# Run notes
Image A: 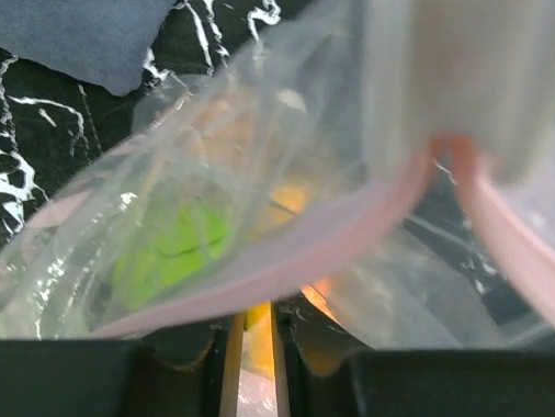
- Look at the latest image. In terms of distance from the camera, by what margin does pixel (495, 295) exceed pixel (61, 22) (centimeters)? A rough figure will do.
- about 10cm
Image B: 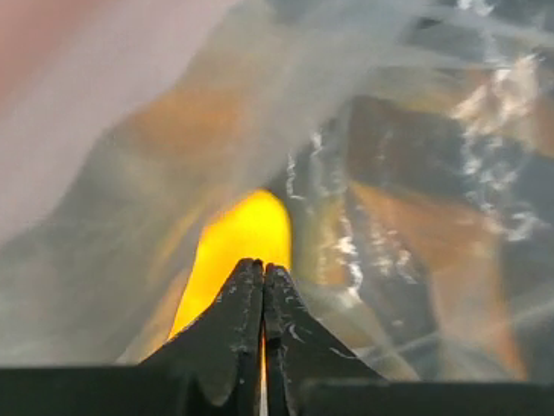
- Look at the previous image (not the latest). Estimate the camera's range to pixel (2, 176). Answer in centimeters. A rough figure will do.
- about 23cm
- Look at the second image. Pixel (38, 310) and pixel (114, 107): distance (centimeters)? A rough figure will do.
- about 11cm
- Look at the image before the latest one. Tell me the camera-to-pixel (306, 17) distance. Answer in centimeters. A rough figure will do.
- about 28cm
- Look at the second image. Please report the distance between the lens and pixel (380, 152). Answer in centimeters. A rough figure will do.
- about 32cm
